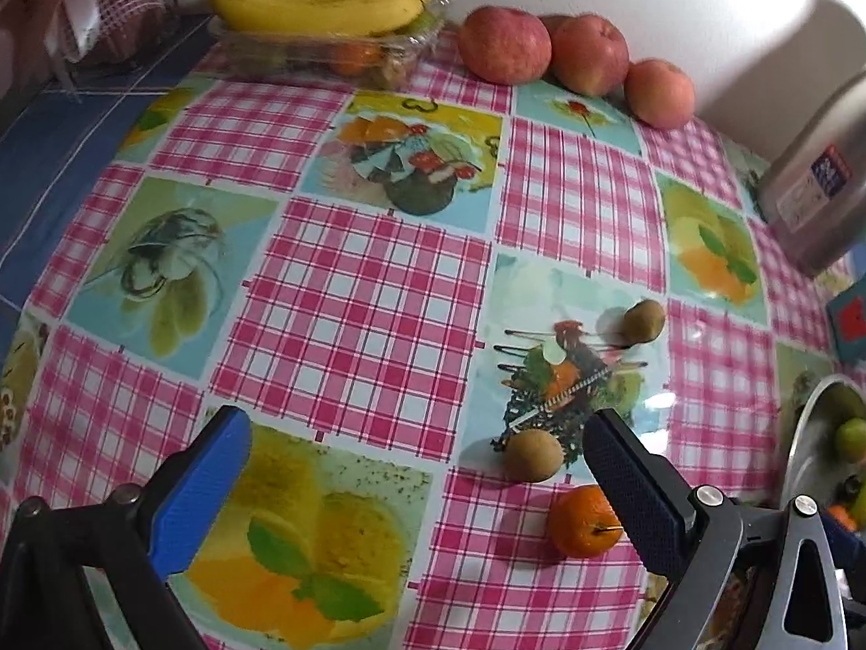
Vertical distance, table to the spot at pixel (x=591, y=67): 0.035 m.
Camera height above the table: 0.195 m.
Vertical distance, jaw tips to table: 0.063 m.
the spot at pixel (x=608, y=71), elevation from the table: 0.036 m.
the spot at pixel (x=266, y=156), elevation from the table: 0.000 m.
